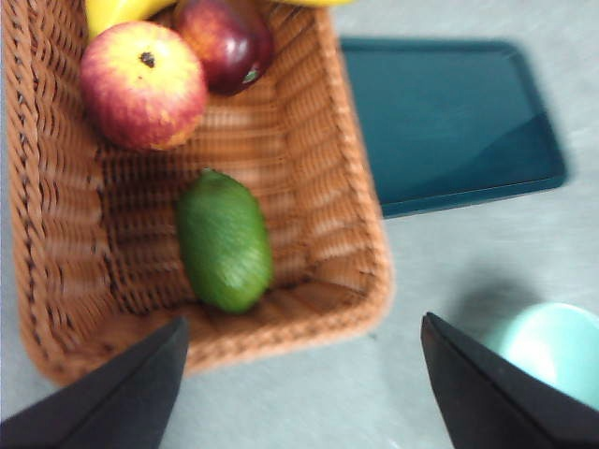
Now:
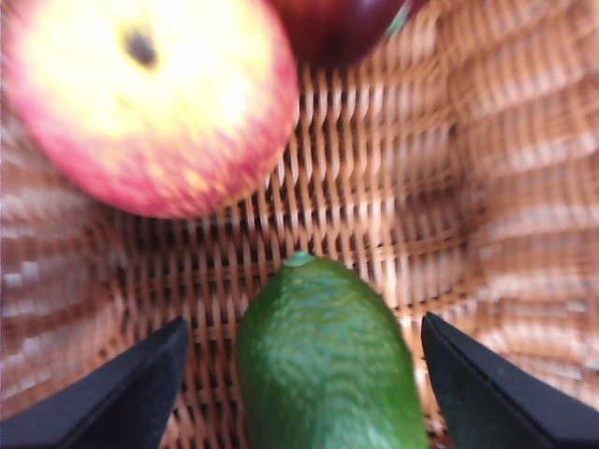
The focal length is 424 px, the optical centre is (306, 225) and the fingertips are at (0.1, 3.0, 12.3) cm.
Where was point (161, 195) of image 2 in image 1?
[149, 121]
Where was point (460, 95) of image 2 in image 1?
[286, 117]
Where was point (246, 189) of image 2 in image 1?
[183, 130]
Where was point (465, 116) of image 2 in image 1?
[289, 126]
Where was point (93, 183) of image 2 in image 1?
[118, 112]
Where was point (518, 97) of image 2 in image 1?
[309, 113]
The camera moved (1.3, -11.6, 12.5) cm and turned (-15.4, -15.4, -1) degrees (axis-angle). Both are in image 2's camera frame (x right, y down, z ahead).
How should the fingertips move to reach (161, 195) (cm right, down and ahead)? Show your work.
Match in image 1: (149, 121)
Lens distortion: small
With the camera's turn undone = (149, 121) rotated by (15.4, 15.4, 1) degrees = (263, -3)
Disparity in y = -3 - 195 = -198 px
Pixels from centre = -3 - 225 = -228 px
Depth = (focal length * move down - pixels from centre * move ahead) / disparity = (424 * (-11.6) - (-228) * 12.5) / (-198) = (-4918.4 - (-2850)) / (-198) = -2068.4 / (-198) = 10.4 cm
Right of the camera = (x - centre x) * depth / focal length = (161 - 306) * 10.4 / 424 = -3.6 cm
Down from the camera = (y - centre y) * depth / focal length = (195 - 225) * 10.4 / 424 = -0.7 cm
Offset = (right, down, depth) - fingertips = (-3.6, -0.7, 10.4) - (0.1, 3.0, 12.3) = (-3.7, -3.7, -1.9) cm
Would closing now pinch that exact spot? no
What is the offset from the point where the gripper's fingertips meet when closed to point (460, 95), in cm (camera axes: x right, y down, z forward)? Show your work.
Match in image 1: (286, 117)
Lens distortion: small
With the camera's turn undone = (286, 117) rotated by (15.4, 15.4, 1) degrees = (410, -22)
Disparity in y = -22 - 95 = -117 px
Pixels from centre = -22 - 225 = -247 px
Depth = (focal length * move down - pixels from centre * move ahead) / disparity = (424 * (-11.6) - (-247) * 12.5) / (-117) = (-4918.4 - (-3087.5)) / (-117) = -1830.9 / (-117) = 15.6 cm
Right of the camera = (x - centre x) * depth / focal length = (460 - 306) * 15.6 / 424 = 5.7 cm
Down from the camera = (y - centre y) * depth / focal length = (95 - 225) * 15.6 / 424 = -4.8 cm
Offset = (right, down, depth) - fingertips = (5.7, -4.8, 15.6) - (0.1, 3.0, 12.3) = (5.6, -7.8, 3.3) cm
Would closing now pinch that exact spot? no
